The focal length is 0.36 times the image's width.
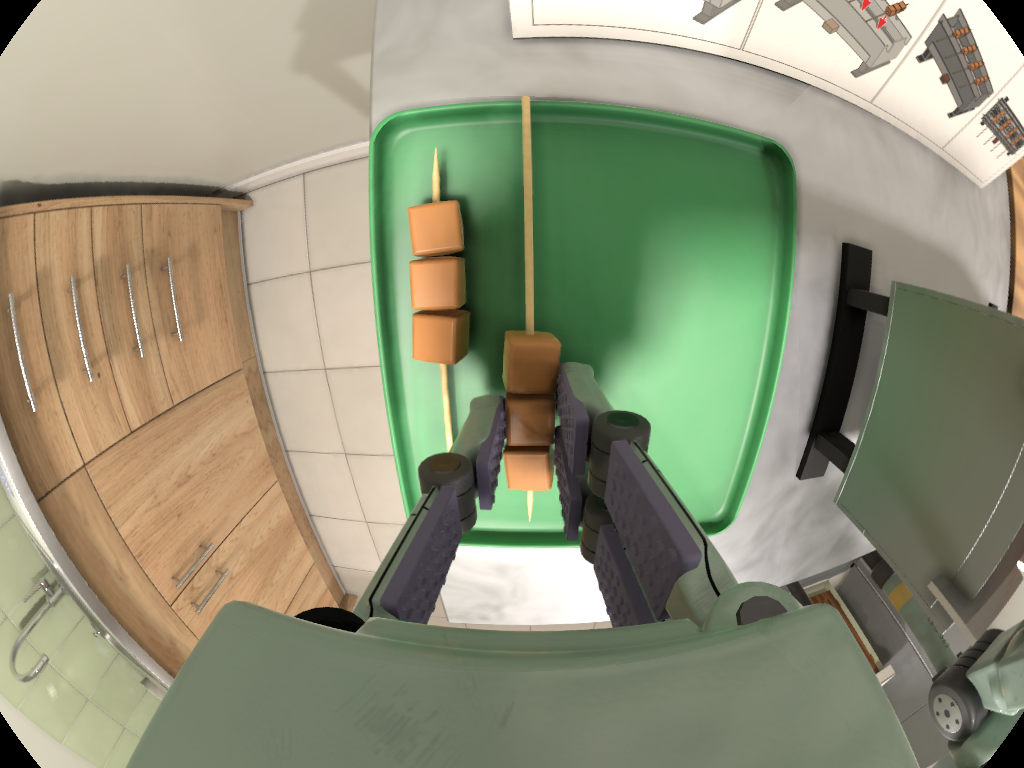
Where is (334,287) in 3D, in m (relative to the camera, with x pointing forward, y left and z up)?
(0.946, 0.511, 0.278)

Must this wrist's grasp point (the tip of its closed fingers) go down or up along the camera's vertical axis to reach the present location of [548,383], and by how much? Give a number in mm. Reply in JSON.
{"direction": "up", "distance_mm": 19}

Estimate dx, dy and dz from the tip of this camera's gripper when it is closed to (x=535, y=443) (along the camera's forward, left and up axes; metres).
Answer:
(0.012, -0.002, -0.004)

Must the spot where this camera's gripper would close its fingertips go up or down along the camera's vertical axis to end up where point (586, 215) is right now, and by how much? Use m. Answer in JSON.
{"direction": "up", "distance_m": 0.090}

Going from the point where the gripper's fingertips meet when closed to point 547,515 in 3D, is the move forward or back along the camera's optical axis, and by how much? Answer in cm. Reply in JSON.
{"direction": "forward", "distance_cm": 6.7}

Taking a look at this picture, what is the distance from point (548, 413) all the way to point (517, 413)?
0.038ft

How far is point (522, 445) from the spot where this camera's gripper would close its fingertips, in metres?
0.014

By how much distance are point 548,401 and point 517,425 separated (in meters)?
0.015

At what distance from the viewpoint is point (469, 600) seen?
0.232m

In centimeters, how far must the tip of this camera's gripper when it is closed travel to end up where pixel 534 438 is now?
1.1

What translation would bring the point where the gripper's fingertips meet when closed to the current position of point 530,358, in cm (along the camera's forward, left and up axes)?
(0.0, 0.0, 2.8)

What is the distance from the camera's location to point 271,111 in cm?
43.1

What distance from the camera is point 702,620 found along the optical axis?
0.040 metres

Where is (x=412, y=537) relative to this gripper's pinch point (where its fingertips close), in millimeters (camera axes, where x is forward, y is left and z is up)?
(-59, 27, -13)

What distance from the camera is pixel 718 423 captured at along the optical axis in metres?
0.172

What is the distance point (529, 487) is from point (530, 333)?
63 millimetres

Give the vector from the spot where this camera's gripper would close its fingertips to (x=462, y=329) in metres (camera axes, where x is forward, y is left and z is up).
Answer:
(0.017, 0.027, 0.041)

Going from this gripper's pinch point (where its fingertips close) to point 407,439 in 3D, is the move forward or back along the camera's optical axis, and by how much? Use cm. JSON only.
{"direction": "forward", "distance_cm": 5.2}

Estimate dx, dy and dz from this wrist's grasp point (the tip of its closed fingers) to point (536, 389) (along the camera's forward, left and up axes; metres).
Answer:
(0.004, -0.002, 0.017)

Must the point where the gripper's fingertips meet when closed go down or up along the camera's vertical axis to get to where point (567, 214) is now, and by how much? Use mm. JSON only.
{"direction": "up", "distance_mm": 90}
